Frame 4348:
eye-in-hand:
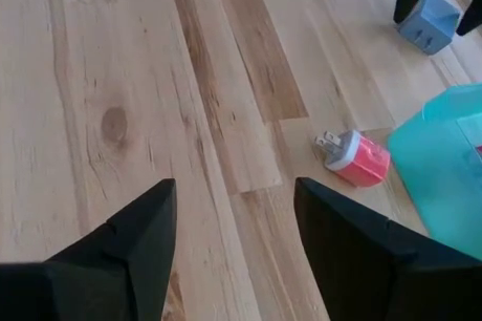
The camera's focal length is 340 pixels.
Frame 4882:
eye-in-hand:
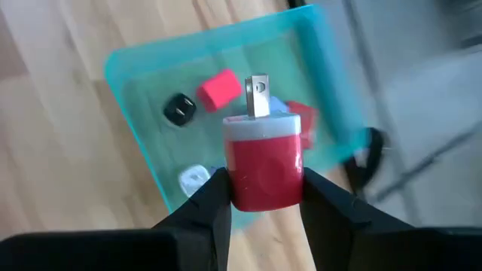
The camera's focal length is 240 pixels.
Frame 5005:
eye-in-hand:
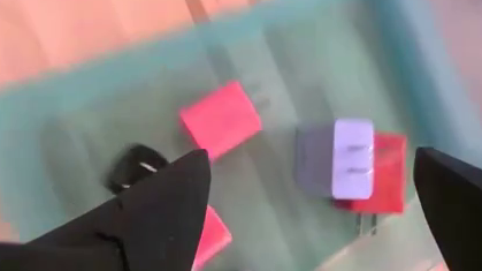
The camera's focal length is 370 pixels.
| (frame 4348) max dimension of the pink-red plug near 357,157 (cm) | 5 |
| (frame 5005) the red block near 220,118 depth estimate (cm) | 21 |
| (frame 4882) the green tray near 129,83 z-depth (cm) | 25 |
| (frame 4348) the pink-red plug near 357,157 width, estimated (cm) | 3 |
